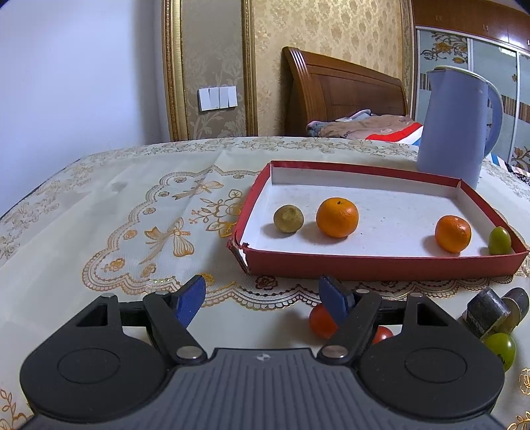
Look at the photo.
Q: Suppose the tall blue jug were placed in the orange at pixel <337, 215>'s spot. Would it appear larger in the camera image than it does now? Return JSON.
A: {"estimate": "yes"}
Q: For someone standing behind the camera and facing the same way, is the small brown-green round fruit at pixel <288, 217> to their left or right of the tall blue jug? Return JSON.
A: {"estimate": "left"}
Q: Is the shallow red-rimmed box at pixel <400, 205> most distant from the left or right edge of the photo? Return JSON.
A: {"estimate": "left"}
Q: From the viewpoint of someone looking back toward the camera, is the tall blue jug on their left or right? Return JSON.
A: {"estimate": "left"}
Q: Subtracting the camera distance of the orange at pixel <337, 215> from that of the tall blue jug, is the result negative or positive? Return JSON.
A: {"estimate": "positive"}
